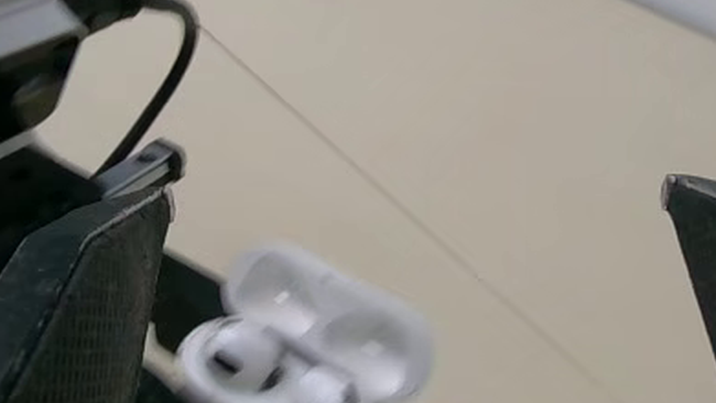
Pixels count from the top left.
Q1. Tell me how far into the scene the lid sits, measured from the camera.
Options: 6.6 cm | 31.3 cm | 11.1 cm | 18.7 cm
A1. 18.7 cm

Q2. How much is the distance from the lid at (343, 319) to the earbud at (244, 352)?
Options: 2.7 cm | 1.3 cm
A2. 2.7 cm

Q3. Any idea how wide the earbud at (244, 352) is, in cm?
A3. 2.0 cm

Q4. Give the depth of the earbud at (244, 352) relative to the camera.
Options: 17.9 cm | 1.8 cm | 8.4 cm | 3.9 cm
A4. 17.9 cm

